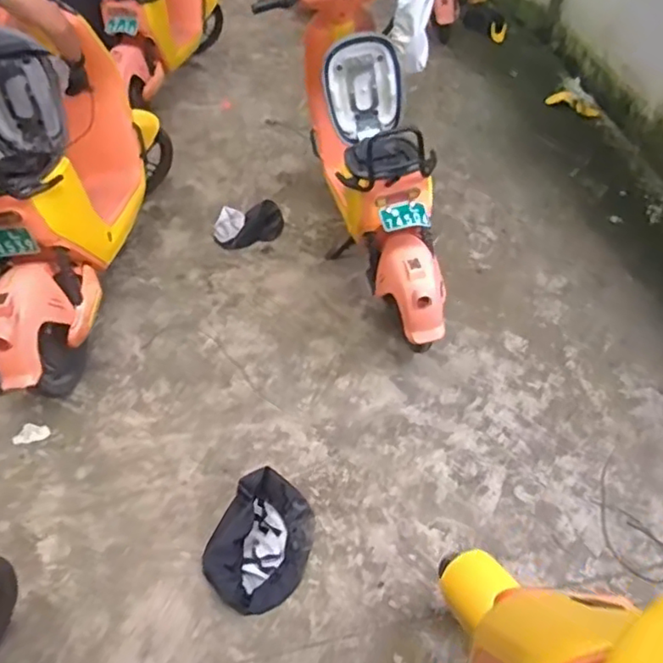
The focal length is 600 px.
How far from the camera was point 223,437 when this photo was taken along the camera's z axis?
1.827 m

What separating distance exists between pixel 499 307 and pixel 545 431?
1.906ft

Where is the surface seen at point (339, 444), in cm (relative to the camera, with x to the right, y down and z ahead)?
(2.5, 34.7, 184.3)

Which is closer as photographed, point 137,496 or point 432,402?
point 137,496

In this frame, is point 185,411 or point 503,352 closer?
point 185,411

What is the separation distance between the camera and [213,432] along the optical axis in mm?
1851

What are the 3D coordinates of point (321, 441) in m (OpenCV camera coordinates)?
(-0.030, 0.337, 1.844)

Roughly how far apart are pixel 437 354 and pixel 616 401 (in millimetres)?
630

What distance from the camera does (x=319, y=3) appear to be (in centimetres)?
199.2

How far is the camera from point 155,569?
153.0 cm

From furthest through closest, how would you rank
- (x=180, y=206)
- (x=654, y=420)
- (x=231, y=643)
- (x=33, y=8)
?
(x=180, y=206), (x=654, y=420), (x=33, y=8), (x=231, y=643)

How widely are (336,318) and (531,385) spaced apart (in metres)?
0.735

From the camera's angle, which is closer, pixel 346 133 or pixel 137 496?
pixel 137 496

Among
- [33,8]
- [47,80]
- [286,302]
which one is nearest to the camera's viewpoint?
[33,8]

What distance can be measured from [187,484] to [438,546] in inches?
28.29

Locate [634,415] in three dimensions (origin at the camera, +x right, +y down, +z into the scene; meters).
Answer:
(1.025, 0.285, 2.033)

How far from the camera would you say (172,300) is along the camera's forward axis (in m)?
2.238

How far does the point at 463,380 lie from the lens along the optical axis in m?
2.059

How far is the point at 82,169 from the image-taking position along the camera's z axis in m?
2.073

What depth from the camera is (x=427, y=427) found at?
1909 mm

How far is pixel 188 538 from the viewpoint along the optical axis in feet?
5.245

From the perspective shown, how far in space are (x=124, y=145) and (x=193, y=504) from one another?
133.4 centimetres

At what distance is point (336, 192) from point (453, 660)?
5.774 ft
